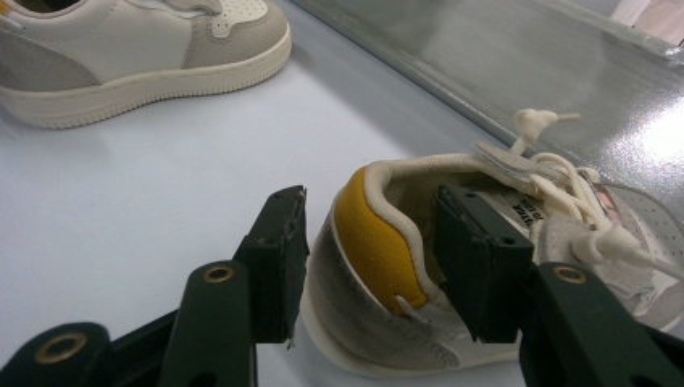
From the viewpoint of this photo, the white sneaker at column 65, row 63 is sixteen centimetres away.
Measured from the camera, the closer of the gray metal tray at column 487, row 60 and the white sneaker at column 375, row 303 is the white sneaker.
